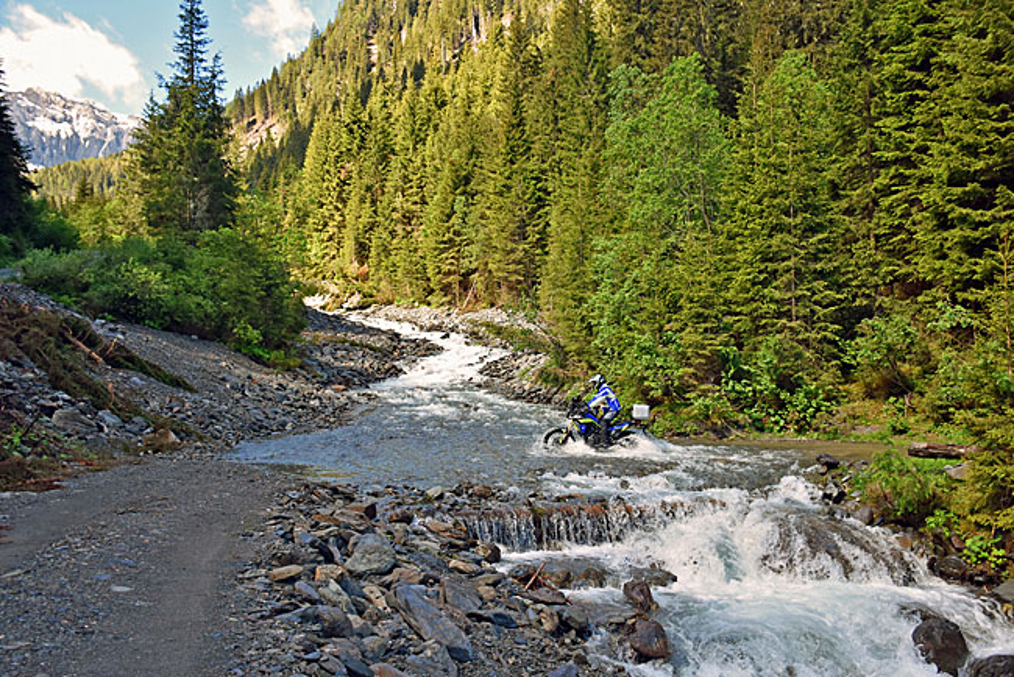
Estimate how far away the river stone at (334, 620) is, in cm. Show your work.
Edges: (319, 621), (351, 621)
Real size ≈ 30.3 cm
Size in the image = 351 − 319 = 32 px
Focal length ≈ 580 px
Distance from the camera = focal length × real size ÷ size in the image = 580 × 30.3 ÷ 32 = 549.2 cm
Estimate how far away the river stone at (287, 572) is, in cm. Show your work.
Edges: (268, 577), (303, 569)
Real size ≈ 39.6 cm
Size in the image = √((303 − 268)² + (577 − 569)²) = 36 px
Distance from the camera = focal length × real size ÷ size in the image = 580 × 39.6 ÷ 36 = 638.0 cm
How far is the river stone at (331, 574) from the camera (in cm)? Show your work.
Edges: (314, 574), (344, 571)
Real size ≈ 33.8 cm
Size in the image = √((344 − 314)² + (574 − 571)²) = 30 px
Distance from the camera = focal length × real size ÷ size in the image = 580 × 33.8 ÷ 30 = 653.5 cm
